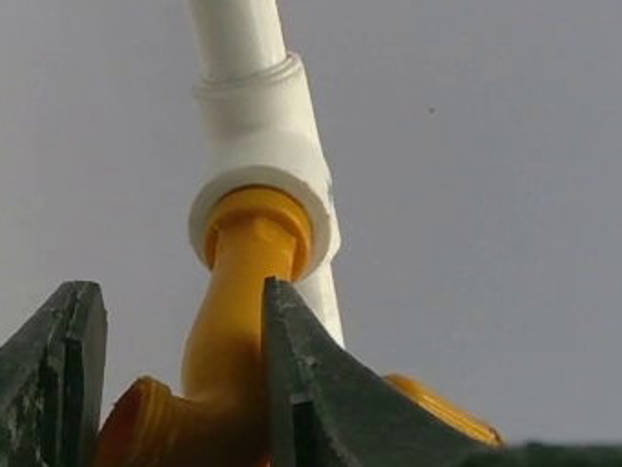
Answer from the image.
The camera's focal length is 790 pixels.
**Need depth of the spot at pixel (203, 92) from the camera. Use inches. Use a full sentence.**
The spot at pixel (203, 92) lies at roughly 8.8 in from the camera.

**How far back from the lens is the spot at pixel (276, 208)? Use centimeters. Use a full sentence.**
The distance between the lens and the spot at pixel (276, 208) is 19.9 cm.

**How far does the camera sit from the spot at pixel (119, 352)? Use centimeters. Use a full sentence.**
From the lens, the spot at pixel (119, 352) is about 68.9 cm away.

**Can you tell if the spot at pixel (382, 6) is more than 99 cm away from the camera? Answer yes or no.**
no

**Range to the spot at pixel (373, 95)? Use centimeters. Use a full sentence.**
Relative to the camera, the spot at pixel (373, 95) sits at a depth of 63.9 cm.

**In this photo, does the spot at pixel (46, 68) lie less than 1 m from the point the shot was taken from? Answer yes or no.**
yes

